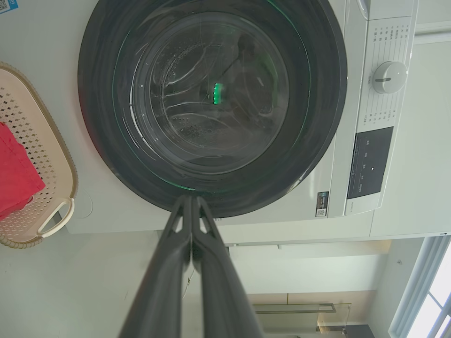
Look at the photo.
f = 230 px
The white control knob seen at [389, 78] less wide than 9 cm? yes
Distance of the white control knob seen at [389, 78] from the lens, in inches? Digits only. 16
